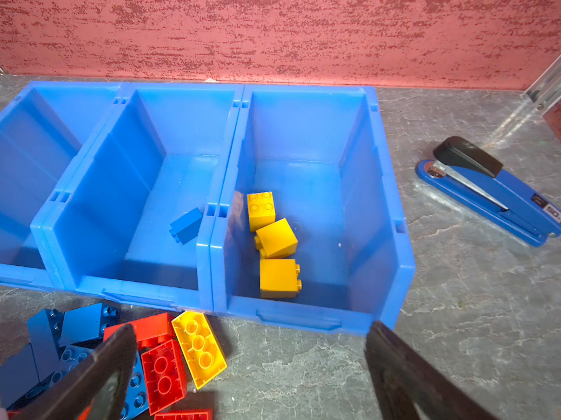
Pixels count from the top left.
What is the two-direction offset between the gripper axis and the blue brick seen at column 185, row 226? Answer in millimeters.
78 mm to the left, then 61 mm down

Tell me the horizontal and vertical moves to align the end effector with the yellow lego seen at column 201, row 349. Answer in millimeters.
47 mm to the left, then 133 mm down

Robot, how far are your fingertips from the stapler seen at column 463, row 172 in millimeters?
349 mm

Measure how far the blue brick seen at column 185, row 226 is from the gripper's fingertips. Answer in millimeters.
207 mm

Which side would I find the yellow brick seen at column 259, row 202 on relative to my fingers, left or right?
right

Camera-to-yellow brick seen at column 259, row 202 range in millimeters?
287 mm

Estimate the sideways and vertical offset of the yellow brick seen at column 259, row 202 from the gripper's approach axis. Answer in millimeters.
13 mm to the right, then 36 mm down

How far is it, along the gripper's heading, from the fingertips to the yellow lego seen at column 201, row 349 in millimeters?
85 mm

